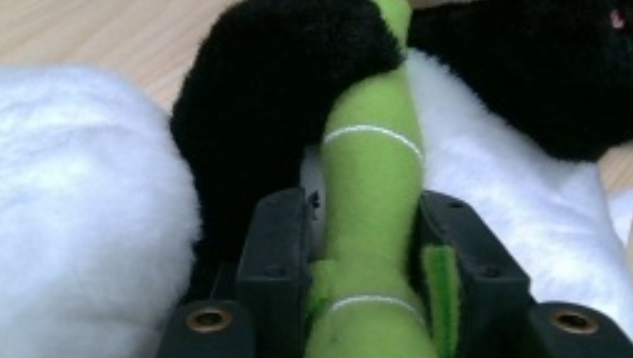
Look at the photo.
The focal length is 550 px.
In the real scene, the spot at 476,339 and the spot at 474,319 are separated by 0.003m, point to point.
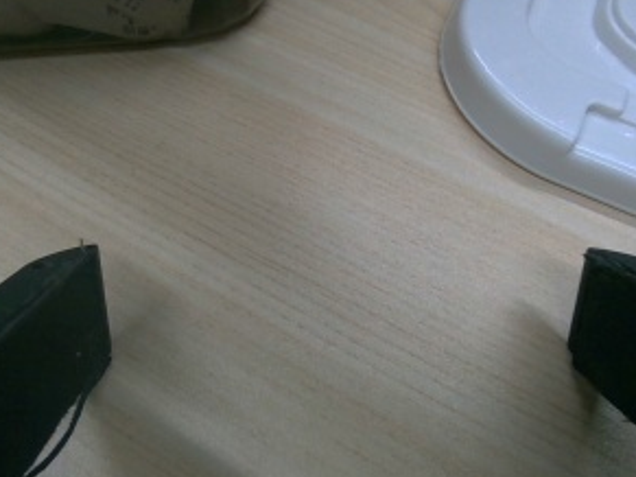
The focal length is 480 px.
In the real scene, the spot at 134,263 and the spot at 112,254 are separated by 0.006m, point to point.
